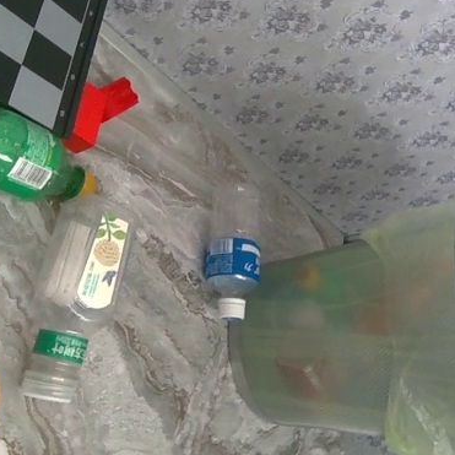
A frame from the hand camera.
Looking at the image, how far left or right of the fingertips is the bin at 382,335? Round it.
0.14 metres to the right
Would a 0.67 metres advance of the TCP along its approach vector fall short of the bin at 382,335? Write 1 for yes and 0 for no.
0
